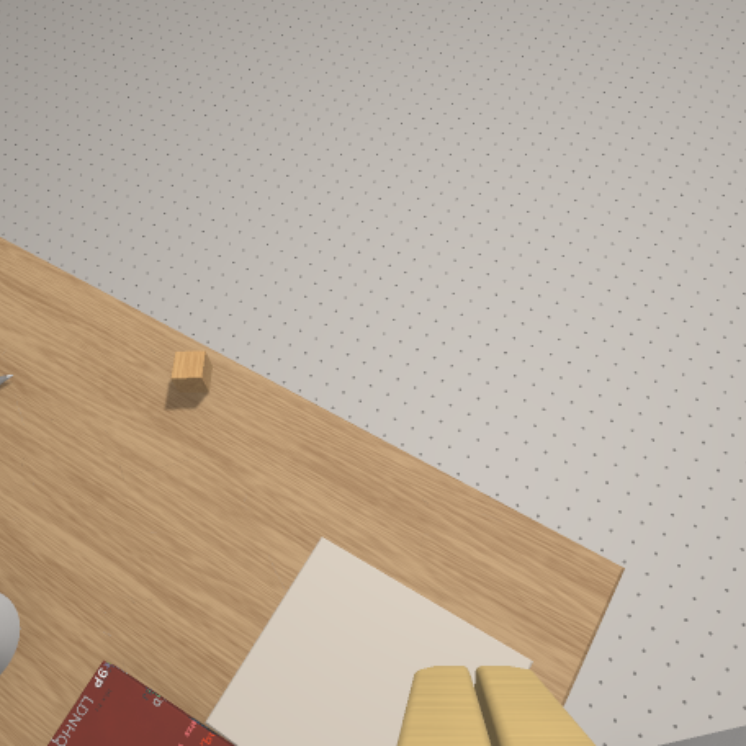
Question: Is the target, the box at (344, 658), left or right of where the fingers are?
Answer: Left.

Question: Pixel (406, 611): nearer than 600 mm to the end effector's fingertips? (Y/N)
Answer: Y.

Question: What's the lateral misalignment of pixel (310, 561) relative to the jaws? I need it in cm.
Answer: Left: 3.2 cm.

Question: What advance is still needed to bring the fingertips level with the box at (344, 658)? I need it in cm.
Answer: Around 25.0 cm.

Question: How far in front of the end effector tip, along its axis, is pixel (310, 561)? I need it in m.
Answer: Around 0.283 m.

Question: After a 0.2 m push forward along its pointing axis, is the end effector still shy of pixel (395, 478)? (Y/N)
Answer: Y.

